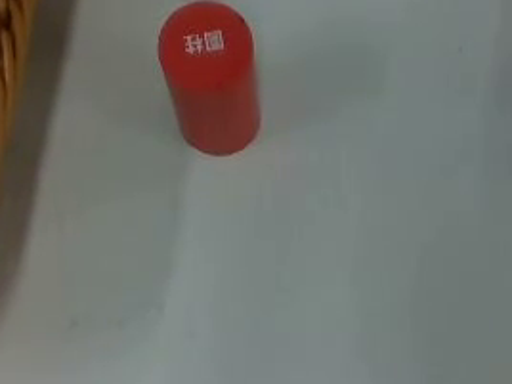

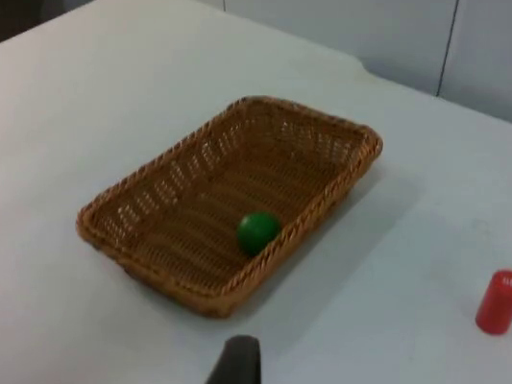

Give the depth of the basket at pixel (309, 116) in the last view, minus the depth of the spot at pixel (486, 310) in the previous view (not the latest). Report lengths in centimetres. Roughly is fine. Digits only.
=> 30
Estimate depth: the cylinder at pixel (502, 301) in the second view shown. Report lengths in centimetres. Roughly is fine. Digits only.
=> 49
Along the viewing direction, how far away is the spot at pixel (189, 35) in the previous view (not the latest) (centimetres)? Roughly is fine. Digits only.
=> 36
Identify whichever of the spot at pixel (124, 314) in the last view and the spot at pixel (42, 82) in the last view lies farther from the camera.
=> spot at pixel (42, 82) in the last view
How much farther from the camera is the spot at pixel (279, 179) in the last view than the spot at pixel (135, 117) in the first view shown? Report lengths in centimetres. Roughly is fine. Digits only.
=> 26
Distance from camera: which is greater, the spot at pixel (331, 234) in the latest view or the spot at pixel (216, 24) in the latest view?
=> spot at pixel (216, 24) in the latest view
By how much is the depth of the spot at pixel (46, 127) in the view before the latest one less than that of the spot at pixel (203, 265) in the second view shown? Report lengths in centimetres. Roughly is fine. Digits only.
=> 16
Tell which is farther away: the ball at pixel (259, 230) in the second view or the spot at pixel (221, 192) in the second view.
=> spot at pixel (221, 192) in the second view
